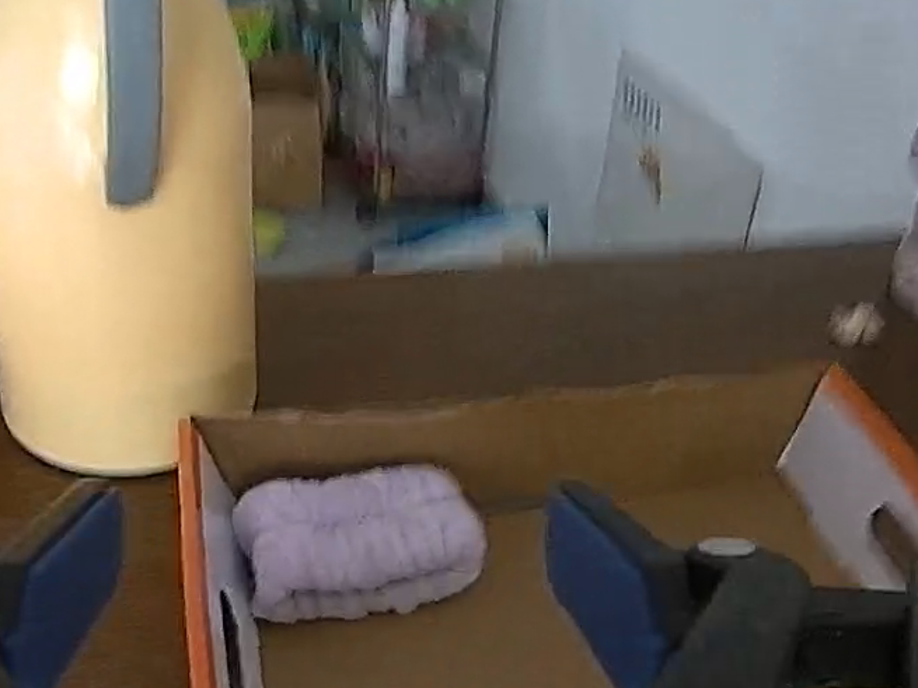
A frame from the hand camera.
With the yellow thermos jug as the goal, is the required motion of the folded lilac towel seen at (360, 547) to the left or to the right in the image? left
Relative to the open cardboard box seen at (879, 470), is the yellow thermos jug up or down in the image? up
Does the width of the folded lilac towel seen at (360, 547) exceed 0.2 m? no
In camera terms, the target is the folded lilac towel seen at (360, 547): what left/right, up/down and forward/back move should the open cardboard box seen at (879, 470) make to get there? left 0.25 m, then down 0.02 m, then back 0.02 m
